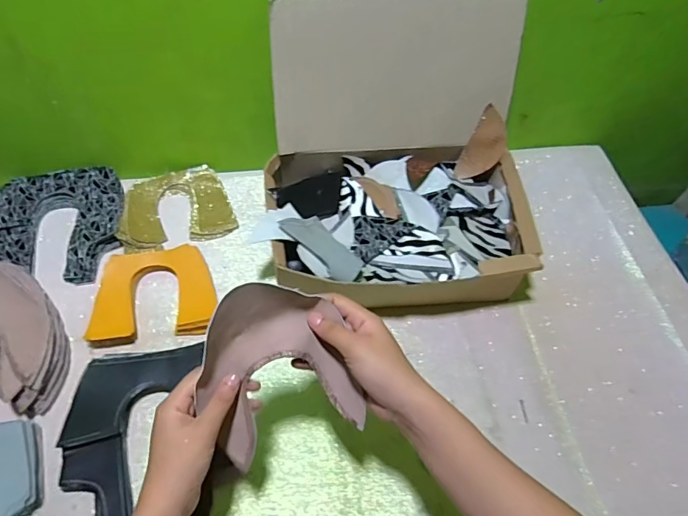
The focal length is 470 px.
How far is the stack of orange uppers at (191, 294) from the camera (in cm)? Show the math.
Opposite edges: (94, 298), (217, 299)
Actual size ~ 16.2 cm
Size in the image = sqrt((217 - 94)**2 + (299 - 298)**2) = 123 px
Distance from the camera = focal length * actual size / size in the image = 470 * 16.2 / 123 = 61.9 cm
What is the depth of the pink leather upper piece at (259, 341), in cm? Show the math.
Opposite edges: (247, 283), (247, 471)
Actual size ~ 15.9 cm
Size in the image = 471 - 283 = 188 px
Distance from the camera = focal length * actual size / size in the image = 470 * 15.9 / 188 = 39.8 cm
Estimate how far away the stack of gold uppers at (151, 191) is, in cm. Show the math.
Opposite edges: (117, 232), (232, 206)
Actual size ~ 17.8 cm
Size in the image = sqrt((232 - 117)**2 + (232 - 206)**2) = 118 px
Distance from the camera = focal length * actual size / size in the image = 470 * 17.8 / 118 = 70.9 cm
